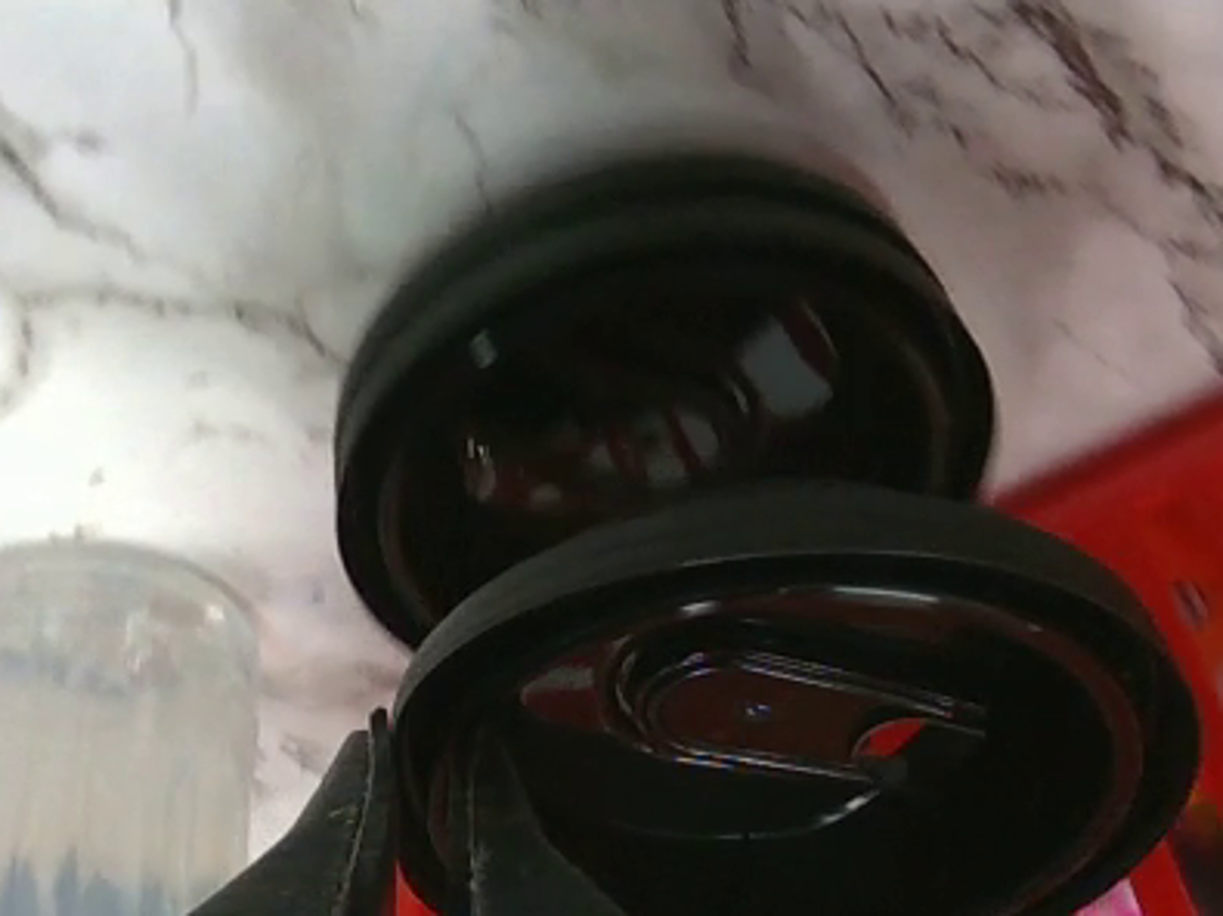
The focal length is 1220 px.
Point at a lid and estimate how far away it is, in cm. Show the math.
Pixel: (654, 332)
Endpoints: (337, 451), (938, 291)
Apparent span = sqrt((938 - 337)^2 + (451 - 291)^2) = 622 px
Real span: about 7.7 cm
Depth = focal length * real span / apparent span = 1220 * 7.7 / 622 = 15.1 cm
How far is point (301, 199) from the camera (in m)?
0.162
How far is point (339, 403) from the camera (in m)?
0.183
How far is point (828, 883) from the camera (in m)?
0.156
